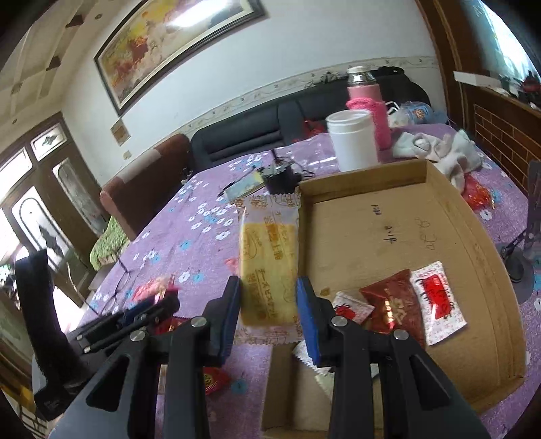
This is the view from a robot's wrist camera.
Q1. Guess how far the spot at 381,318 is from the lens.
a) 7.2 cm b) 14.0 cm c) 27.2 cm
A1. b)

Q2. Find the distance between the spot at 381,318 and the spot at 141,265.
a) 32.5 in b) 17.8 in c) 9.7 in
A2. b)

